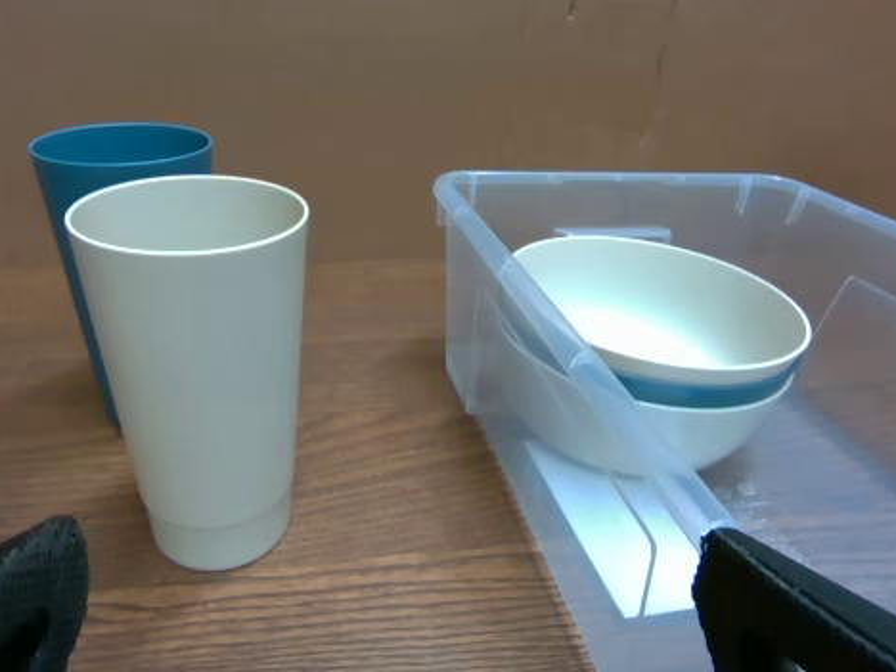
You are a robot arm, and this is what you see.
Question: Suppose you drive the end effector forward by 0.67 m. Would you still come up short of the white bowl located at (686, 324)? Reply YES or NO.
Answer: NO

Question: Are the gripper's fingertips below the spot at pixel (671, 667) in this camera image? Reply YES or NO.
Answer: NO.

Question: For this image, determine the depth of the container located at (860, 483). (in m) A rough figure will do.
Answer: The distance from the camera to the container located at (860, 483) is 0.37 m.

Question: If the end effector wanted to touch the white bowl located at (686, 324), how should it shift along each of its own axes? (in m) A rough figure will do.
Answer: In the gripper's own frame, the offset from the fingertips to the white bowl located at (686, 324) is 0.19 m right, 0.11 m down and 0.30 m forward.

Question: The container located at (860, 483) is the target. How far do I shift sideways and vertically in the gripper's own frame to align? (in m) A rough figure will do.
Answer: The alignment correction needed for the container located at (860, 483) in the gripper frame is 0.28 m right and 0.17 m down.

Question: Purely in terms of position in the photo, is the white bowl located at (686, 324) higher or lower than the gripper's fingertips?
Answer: The white bowl located at (686, 324) is higher in the photo.

